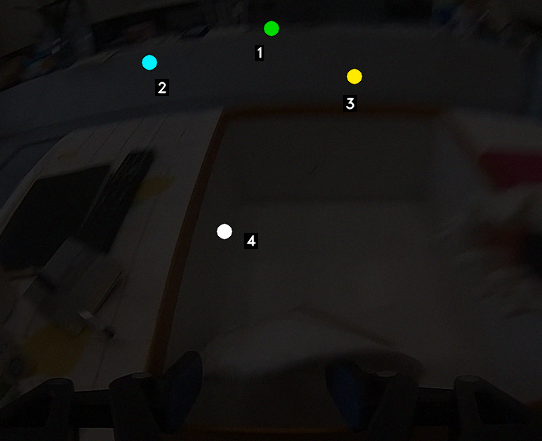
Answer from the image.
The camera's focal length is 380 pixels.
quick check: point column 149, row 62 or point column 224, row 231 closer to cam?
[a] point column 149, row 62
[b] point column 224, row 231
[b]
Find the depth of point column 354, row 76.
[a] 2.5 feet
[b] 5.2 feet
[b]
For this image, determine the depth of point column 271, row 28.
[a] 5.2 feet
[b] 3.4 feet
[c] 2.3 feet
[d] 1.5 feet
[a]
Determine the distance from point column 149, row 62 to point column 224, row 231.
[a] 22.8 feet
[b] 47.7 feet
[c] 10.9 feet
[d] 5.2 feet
[d]
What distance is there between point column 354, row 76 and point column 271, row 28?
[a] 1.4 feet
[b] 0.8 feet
[a]
